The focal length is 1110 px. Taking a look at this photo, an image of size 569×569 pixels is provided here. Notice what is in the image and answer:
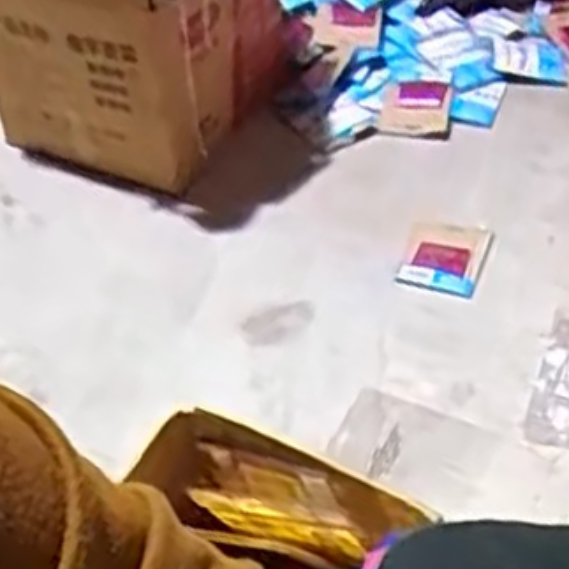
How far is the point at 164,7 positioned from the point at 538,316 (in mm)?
666

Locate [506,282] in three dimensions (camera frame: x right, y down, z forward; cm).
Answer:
(32.2, -0.3, 160.0)

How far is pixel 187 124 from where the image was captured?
67.30 inches

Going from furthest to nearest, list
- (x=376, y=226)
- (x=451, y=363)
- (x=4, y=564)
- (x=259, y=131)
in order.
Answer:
(x=259, y=131)
(x=376, y=226)
(x=451, y=363)
(x=4, y=564)

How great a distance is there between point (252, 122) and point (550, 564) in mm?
1526

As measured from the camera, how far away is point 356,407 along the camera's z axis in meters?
1.477

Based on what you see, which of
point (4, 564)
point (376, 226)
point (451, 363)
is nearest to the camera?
point (4, 564)

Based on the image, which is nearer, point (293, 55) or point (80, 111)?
point (80, 111)

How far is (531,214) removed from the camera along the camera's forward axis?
5.568 feet

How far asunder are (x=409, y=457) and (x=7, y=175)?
0.826 m

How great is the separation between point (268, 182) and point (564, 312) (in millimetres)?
549

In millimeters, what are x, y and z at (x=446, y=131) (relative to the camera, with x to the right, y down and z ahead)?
(272, -255, 1872)

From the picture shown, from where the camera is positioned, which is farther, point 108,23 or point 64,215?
point 64,215

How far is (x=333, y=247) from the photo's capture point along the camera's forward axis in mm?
1671

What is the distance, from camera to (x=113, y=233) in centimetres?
172.1

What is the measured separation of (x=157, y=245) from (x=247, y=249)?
0.136 metres

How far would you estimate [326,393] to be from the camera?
149.2 centimetres

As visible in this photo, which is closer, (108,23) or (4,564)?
(4,564)

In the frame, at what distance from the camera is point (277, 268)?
64.77 inches

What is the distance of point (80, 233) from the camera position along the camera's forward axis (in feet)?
5.714

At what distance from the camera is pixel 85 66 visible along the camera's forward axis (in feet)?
5.452

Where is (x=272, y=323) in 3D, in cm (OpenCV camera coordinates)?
(-1.7, 5.5, 156.3)

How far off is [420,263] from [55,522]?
4.438 feet
